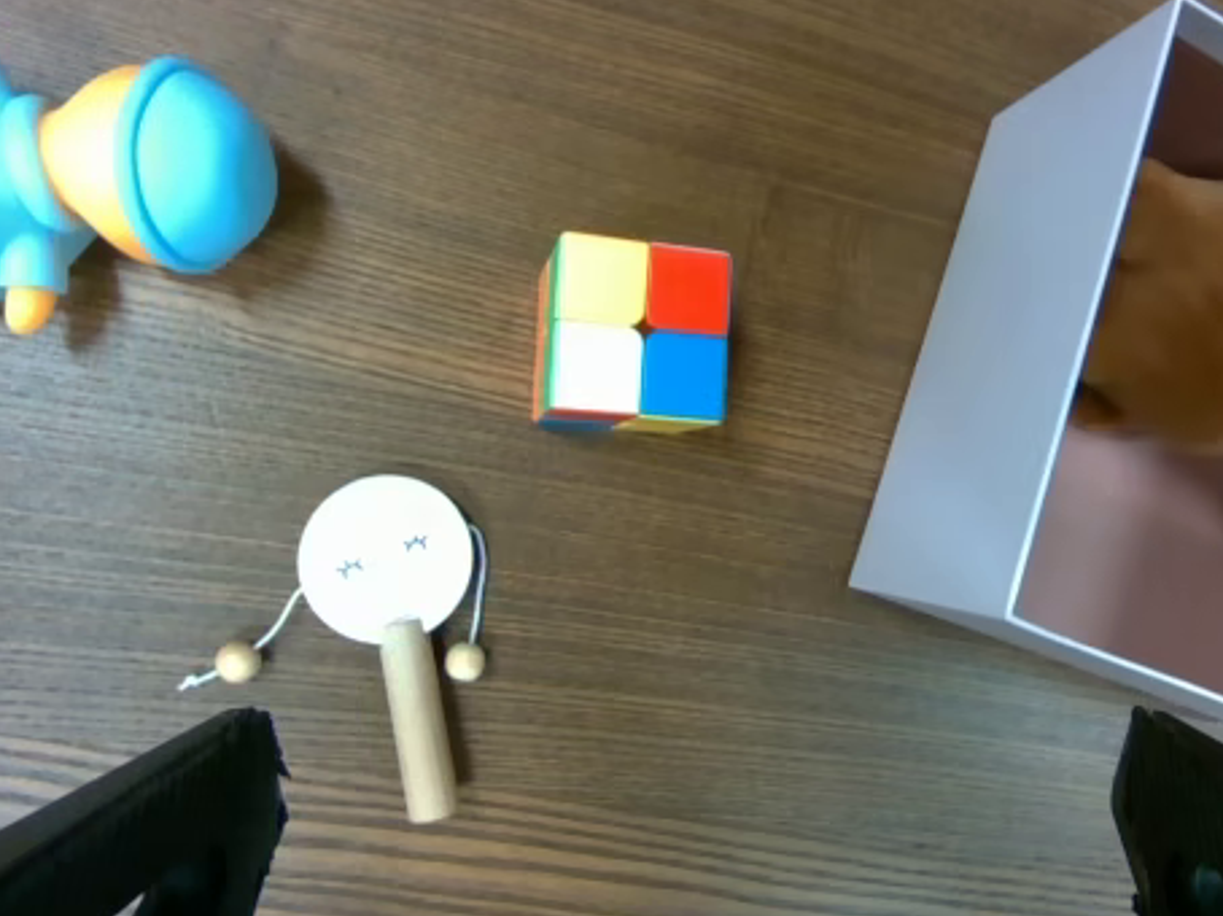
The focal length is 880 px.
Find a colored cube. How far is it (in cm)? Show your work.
Location: (631, 295)
Edges: (540, 329), (725, 339)
Apparent size = sqrt((725 - 540)^2 + (339 - 329)^2) = 185 px
Real size ≈ 5.2 cm
Distance = focal length * real size / apparent size = 880 * 5.2 / 185 = 24.7 cm
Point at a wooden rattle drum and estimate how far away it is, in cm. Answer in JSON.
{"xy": [386, 540], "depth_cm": 26.1}
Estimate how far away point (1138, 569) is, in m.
0.347
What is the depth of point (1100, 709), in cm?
34.1
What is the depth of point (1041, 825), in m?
0.331
